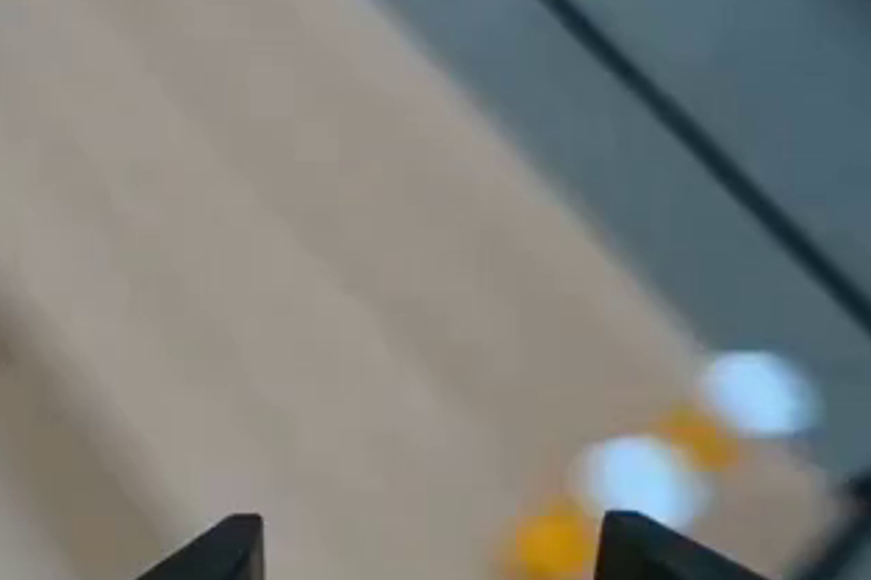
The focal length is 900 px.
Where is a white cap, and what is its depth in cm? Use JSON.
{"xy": [761, 395], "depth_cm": 24.9}
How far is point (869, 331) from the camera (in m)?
1.830
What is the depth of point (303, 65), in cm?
34.4
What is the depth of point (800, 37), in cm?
218.4
